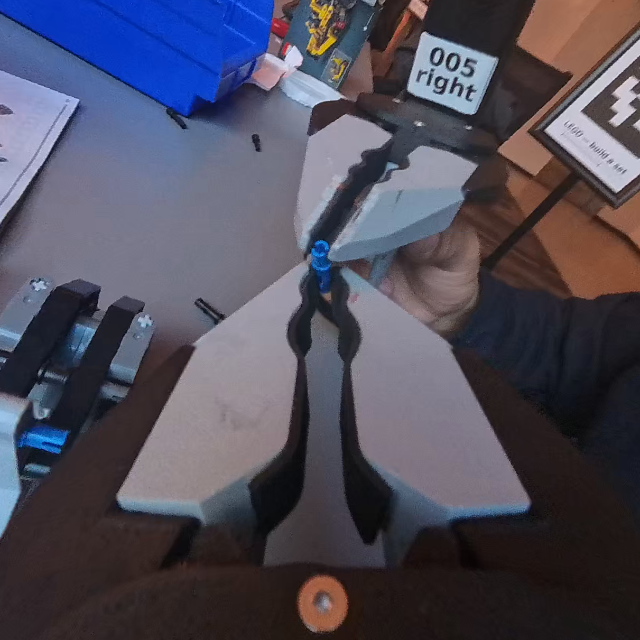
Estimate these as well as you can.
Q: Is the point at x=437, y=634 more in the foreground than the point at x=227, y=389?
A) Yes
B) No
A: A
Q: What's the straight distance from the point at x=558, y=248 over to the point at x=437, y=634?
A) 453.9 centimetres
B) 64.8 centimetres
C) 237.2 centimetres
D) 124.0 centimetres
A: A
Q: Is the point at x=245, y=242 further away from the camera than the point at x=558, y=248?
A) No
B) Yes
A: A
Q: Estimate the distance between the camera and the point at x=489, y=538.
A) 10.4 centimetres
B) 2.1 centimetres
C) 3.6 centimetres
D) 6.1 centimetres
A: D
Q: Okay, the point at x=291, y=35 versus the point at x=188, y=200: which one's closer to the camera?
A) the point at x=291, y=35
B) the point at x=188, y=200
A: B
